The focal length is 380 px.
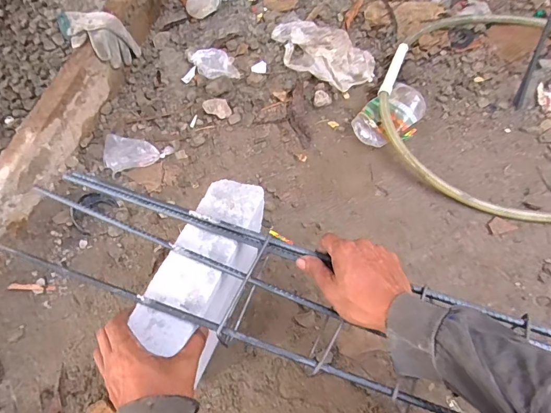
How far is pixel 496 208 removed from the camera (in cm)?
74.3

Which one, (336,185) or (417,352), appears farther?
(336,185)

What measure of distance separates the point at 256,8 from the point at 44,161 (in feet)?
2.263

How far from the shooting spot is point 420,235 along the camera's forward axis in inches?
29.00

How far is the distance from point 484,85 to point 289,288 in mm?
692

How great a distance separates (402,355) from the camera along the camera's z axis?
1.226ft

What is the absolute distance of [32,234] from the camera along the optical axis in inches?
27.70

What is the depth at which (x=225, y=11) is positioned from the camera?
3.502ft

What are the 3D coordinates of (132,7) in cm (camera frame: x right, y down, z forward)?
(-34.4, -48.1, 92.5)

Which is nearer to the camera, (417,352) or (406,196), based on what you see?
(417,352)

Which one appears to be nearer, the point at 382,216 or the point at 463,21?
the point at 382,216

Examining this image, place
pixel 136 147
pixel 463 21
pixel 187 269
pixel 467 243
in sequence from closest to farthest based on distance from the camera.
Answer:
1. pixel 187 269
2. pixel 467 243
3. pixel 136 147
4. pixel 463 21

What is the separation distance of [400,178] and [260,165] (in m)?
0.294

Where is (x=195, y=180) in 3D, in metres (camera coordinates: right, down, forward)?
(-0.165, -0.055, 0.795)

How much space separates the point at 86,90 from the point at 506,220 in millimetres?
893

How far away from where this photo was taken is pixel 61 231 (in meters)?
0.727

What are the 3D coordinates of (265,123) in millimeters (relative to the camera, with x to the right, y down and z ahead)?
(-22, -191, 879)

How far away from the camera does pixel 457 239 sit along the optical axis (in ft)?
2.407

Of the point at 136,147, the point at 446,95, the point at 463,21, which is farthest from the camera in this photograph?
the point at 463,21

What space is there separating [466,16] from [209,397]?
42.27 inches

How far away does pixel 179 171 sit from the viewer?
80.1cm

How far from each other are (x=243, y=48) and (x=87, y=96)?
0.397 metres

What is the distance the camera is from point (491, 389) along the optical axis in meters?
0.308
